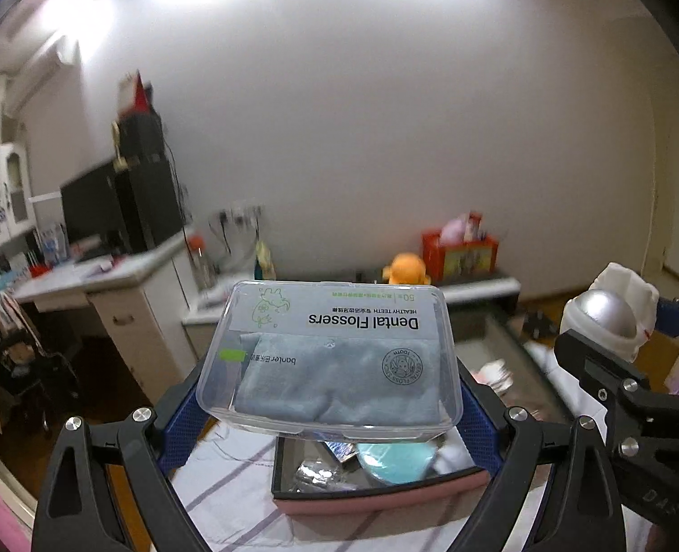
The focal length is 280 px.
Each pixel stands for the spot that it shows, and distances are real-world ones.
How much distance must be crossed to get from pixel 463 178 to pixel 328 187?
0.667m

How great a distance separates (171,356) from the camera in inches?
34.59

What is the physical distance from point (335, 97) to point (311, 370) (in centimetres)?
123.6

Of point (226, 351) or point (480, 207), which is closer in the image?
point (226, 351)

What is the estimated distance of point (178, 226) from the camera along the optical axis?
109.0 cm

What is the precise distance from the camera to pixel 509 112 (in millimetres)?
1070

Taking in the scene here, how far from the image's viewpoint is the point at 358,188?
1206mm

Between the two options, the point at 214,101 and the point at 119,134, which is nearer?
the point at 119,134

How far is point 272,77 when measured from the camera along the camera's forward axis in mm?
960

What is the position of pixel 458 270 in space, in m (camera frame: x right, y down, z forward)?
(0.537, -0.024, 1.170)

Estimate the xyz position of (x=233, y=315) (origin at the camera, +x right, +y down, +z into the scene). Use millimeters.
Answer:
(-39, 14, 97)

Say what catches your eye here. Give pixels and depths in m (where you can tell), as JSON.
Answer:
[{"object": "striped white bedspread", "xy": [226, 487], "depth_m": 0.193}, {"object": "desk", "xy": [100, 275], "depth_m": 0.757}, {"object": "astronaut", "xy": [605, 320]}, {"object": "pink storage box", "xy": [380, 500], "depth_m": 0.160}]

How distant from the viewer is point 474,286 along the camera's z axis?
1.099 metres

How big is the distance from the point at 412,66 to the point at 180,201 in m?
1.263

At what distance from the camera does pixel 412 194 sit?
1.232 metres

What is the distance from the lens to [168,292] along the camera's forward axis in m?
0.920

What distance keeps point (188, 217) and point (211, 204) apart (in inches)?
5.61

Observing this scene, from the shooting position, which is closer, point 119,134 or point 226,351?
point 226,351
